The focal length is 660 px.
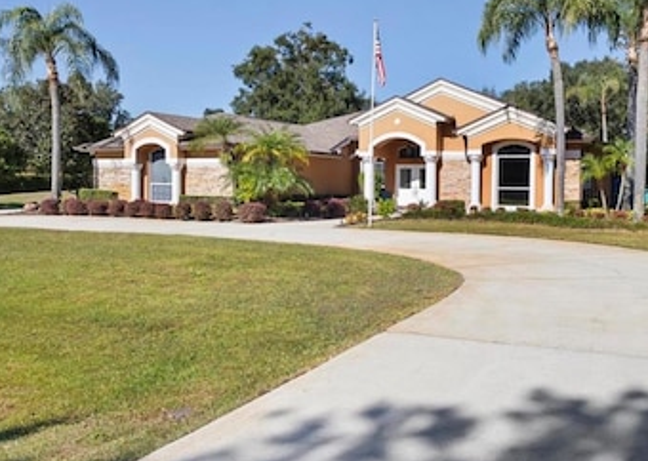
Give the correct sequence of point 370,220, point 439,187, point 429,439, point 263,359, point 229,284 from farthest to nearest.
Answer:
point 439,187 > point 370,220 > point 229,284 > point 263,359 > point 429,439

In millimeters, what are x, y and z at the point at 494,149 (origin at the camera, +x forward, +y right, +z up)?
(25601, 6810, 3237)

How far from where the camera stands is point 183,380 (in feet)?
18.8

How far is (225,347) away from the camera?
663 centimetres

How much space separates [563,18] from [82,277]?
15554mm

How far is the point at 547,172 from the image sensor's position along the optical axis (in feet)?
80.2

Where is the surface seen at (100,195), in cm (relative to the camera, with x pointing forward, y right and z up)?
(2989, -984, 163)

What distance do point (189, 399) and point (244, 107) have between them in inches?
2330

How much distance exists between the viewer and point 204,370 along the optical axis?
5.96 m

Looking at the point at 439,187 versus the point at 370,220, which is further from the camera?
the point at 439,187

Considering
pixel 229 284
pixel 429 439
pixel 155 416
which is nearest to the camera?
pixel 429 439

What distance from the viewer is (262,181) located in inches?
943

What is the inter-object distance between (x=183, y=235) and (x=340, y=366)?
498 inches

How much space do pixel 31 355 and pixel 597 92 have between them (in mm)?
39417

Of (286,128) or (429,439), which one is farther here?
(286,128)

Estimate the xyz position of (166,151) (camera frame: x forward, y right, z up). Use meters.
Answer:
(29.46, -6.90, 3.55)

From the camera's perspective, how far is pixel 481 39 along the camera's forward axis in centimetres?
2052

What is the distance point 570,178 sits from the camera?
24.6m

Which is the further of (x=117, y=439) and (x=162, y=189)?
(x=162, y=189)

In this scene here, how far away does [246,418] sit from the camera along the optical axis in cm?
465

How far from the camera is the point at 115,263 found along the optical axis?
12.0 meters

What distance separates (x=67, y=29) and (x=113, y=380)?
26231mm

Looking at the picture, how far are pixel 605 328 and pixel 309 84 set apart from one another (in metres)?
54.8
